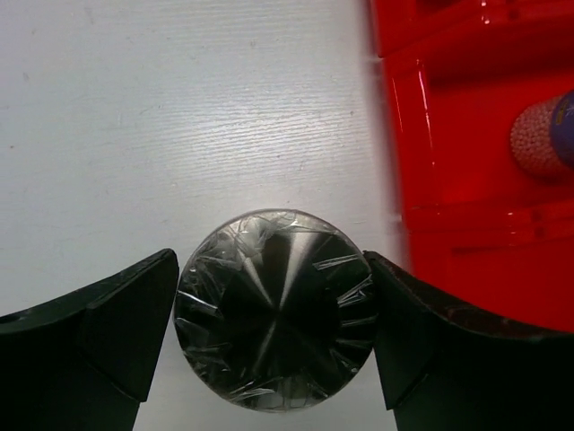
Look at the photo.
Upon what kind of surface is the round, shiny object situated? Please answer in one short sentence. It is situated on a pale, whitish surface with a fine grain pattern.
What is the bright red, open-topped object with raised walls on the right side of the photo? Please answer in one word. Bin
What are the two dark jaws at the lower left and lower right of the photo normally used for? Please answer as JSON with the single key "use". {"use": "gripping objects"}
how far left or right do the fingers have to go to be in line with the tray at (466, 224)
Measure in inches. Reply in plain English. Close to 5 inches right.
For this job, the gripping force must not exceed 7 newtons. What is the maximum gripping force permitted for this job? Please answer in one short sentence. The maximum permitted gripping force is 7 newtons.
